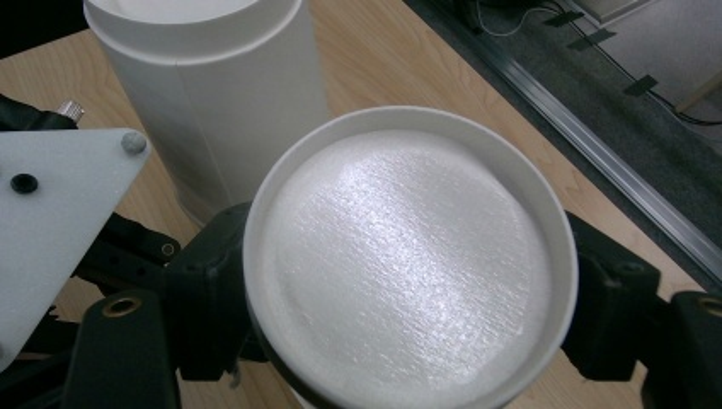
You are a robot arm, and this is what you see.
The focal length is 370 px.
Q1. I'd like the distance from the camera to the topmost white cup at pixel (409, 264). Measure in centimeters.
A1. 7.4 centimeters

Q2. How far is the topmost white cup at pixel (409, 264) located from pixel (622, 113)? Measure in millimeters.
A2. 1501 millimeters

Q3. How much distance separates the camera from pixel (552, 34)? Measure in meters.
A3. 1.389 meters

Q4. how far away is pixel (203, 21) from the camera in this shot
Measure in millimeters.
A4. 89 millimeters

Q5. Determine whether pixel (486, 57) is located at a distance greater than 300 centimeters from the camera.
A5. No

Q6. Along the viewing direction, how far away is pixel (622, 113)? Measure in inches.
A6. 49.1 inches

